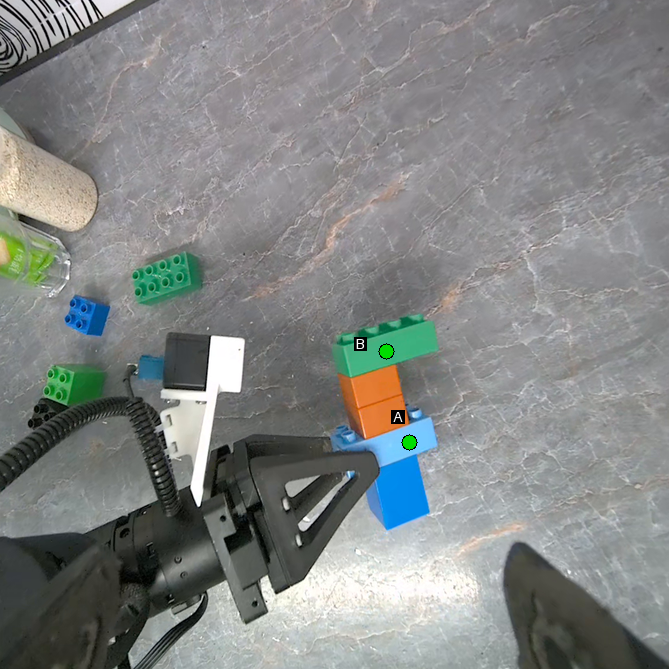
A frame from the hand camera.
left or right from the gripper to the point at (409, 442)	Right
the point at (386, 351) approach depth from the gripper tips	6.4 in
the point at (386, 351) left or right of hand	Right
